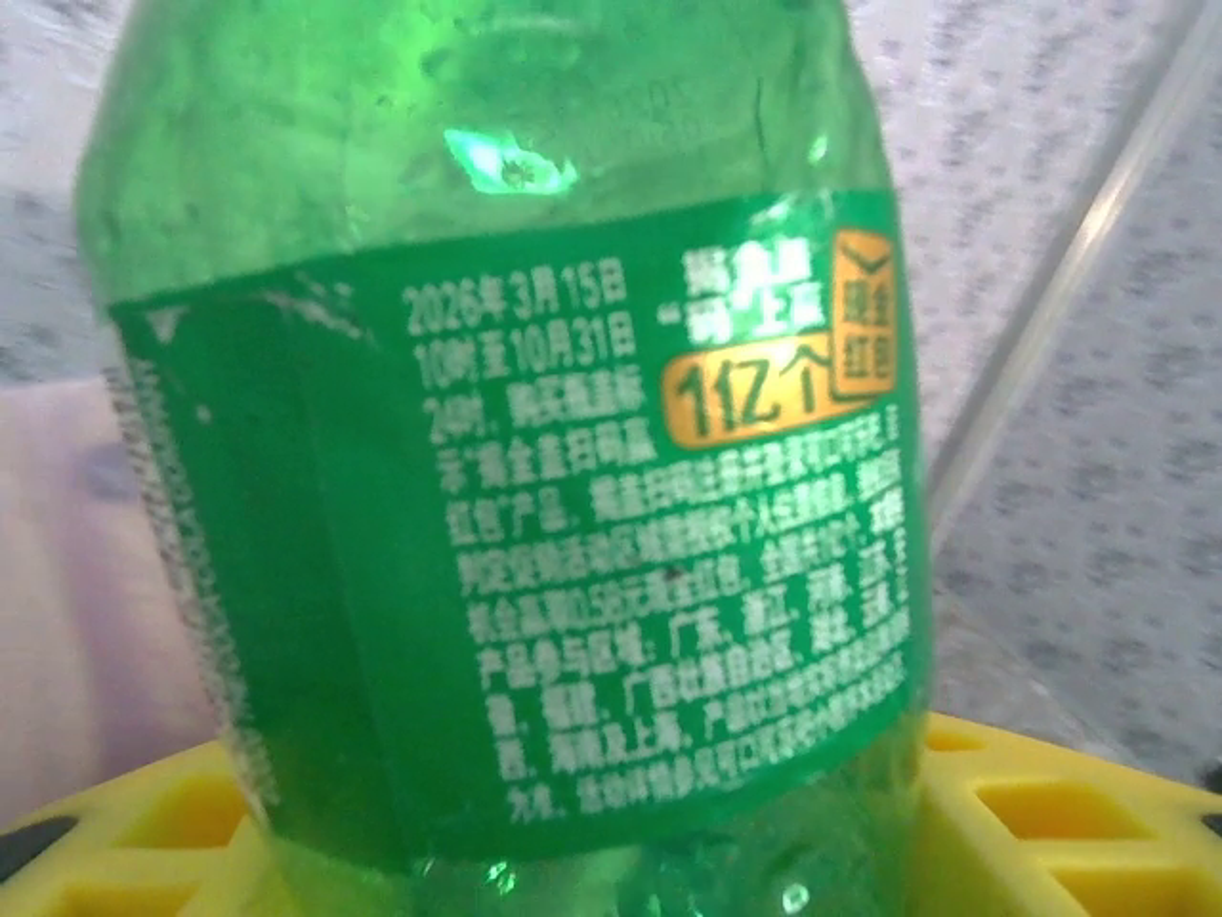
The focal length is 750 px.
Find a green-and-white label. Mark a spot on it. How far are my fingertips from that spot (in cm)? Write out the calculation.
Where the fingertips would meet: pixel (630, 741), depth ≈ 9.3 cm
Green-and-white label: pixel (548, 511), depth ≈ 5.1 cm
Forward = object depth - fingertip depth = 5.1 - 9.3 = -4.2 cm
Right of the fingertips ≈ -0.6 cm
Down from the fingertips ≈ -3.2 cm
Total distance = √(forward² + right² + down²) = √((-4.2)² + (-0.6)² + (-3.2)²) = 5.3 cm
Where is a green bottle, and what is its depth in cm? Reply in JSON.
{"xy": [503, 300], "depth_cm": 4.9}
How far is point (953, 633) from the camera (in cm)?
75.1
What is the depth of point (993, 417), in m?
0.813
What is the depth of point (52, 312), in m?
0.363
